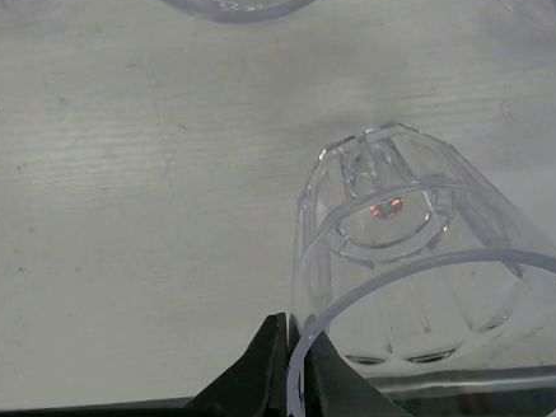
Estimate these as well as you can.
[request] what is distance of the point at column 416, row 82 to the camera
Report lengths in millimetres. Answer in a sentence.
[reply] The distance from the camera to the point at column 416, row 82 is 242mm.
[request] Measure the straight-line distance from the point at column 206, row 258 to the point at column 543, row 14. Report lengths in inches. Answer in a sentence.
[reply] The point at column 206, row 258 and the point at column 543, row 14 are 8.1in apart.
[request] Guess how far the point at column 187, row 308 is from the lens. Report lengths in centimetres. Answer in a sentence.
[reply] The distance from the camera to the point at column 187, row 308 is 30.0cm.
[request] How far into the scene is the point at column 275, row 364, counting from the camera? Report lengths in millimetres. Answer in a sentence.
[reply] The point at column 275, row 364 appears at a camera distance of 106mm.
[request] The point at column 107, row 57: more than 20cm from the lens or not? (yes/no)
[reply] Yes.
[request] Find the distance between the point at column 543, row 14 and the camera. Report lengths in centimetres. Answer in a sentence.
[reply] Seen from the camera, the point at column 543, row 14 lies at a depth of 22.8cm.
